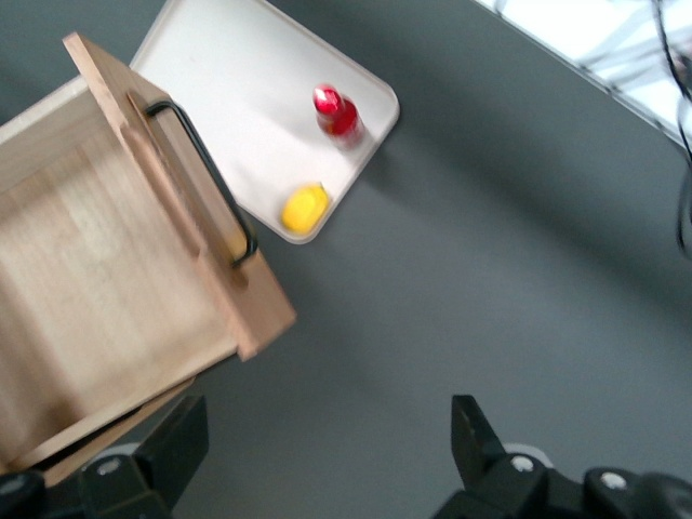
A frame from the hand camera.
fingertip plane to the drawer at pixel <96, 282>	0.260 m.
